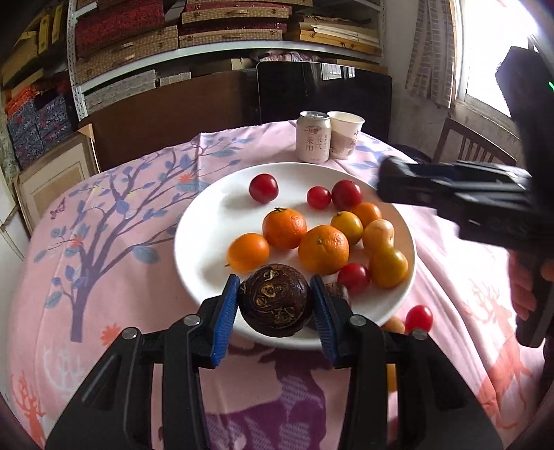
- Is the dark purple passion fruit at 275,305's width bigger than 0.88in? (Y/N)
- Y
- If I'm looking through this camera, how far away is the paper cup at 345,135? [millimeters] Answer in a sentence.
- The paper cup at 345,135 lies at roughly 356mm from the camera.
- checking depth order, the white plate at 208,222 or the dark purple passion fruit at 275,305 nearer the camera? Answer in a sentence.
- Between the white plate at 208,222 and the dark purple passion fruit at 275,305, the one closer to the camera is the dark purple passion fruit.
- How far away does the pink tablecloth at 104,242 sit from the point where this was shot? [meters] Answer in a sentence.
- In this image, the depth of the pink tablecloth at 104,242 is roughly 0.24m.
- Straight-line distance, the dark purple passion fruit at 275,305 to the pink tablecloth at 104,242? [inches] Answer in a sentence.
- The distance of the dark purple passion fruit at 275,305 from the pink tablecloth at 104,242 is about 11in.
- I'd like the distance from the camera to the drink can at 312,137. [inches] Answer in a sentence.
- The camera is separated from the drink can at 312,137 by 14in.
